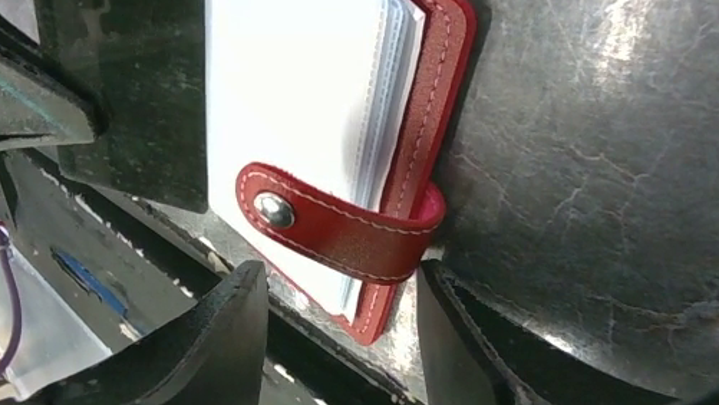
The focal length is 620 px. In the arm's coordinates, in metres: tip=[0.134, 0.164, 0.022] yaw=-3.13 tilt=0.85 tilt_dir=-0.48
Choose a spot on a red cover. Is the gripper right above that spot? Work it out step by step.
Red cover: pixel (370, 244)
Spot straight below the gripper: (390, 244)
Error right in the picture ≈ 0.015 m (measured in the arm's xy plane; from this camera angle, the point appears left of the landing spot)
Error up in the picture ≈ 0.018 m
Picture right, in the arm's axes = (cos(yaw), sin(yaw)) = (cos(-3.13), sin(-3.13)) = (-1.000, -0.012)
Picture up, in the arm's axes = (-sin(yaw), cos(yaw)) = (0.012, -1.000)
Move = error right × picture right + error up × picture up = 0.015 × (-1.000, -0.012) + 0.018 × (0.012, -1.000) = (-0.015, -0.018) m
Goal = tip + move = (0.134, 0.164) + (-0.015, -0.018) = (0.119, 0.146) m
Distance to move = √((-0.015)² + (-0.018)²) = 0.023 m
Lined up (within 0.02 m)? 0.023 ≥ 0.02, so no
